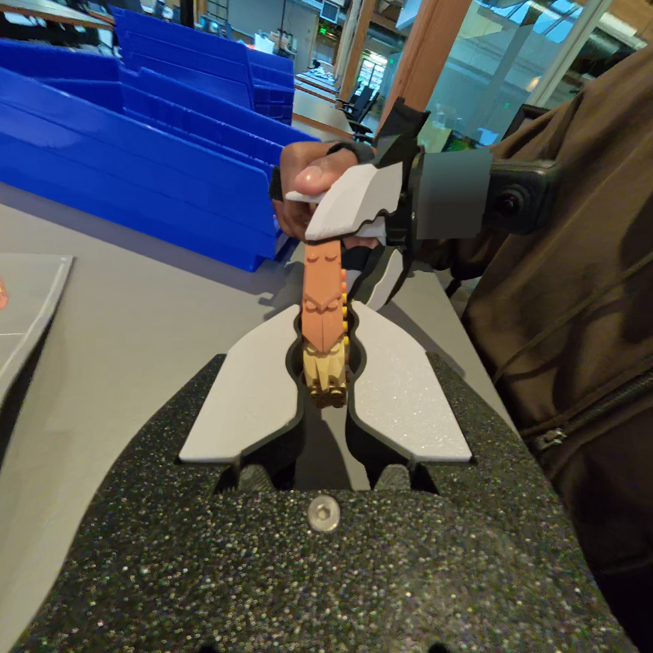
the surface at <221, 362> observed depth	90mm
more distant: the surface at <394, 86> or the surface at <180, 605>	the surface at <394, 86>
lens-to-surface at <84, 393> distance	157mm
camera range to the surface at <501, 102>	3438mm
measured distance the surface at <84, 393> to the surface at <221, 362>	127mm
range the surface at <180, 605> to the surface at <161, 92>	509mm
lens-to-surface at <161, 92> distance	358mm
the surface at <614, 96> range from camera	241mm
